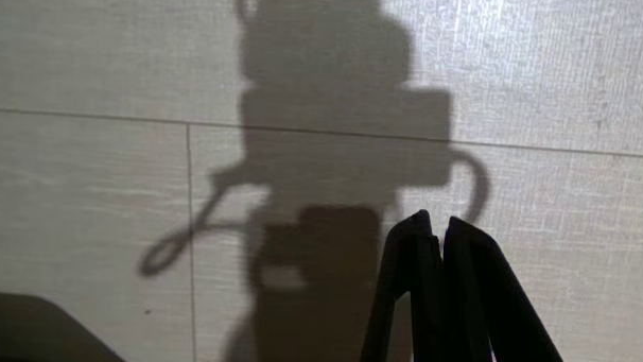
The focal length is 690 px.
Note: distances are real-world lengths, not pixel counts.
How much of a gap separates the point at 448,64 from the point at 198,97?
15.5cm

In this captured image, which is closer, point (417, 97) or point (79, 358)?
point (417, 97)

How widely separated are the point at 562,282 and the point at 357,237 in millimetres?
142

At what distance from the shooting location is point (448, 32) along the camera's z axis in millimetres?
416

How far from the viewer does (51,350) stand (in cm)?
50.0

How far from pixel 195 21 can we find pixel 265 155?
0.089m

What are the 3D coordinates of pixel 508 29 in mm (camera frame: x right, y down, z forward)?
(112, -90, 411)

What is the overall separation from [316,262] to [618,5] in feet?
0.804

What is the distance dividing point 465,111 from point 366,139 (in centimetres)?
6.4

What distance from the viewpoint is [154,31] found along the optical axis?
1.433 feet

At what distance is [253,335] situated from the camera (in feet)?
1.574

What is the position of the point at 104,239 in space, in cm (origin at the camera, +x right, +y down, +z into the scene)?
(-14.5, 4.0, 47.4)

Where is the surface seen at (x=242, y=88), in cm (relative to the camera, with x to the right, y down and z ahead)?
(-4.8, -5.6, 43.9)

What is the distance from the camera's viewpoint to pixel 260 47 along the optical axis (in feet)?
1.415

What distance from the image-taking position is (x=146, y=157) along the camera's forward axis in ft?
1.499

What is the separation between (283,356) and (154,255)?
113 mm

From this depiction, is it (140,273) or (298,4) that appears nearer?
(298,4)

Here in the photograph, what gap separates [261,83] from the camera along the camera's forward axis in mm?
437

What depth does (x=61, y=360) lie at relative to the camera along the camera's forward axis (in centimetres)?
50.1

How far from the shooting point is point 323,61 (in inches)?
16.88

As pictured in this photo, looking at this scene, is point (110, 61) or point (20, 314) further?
point (20, 314)
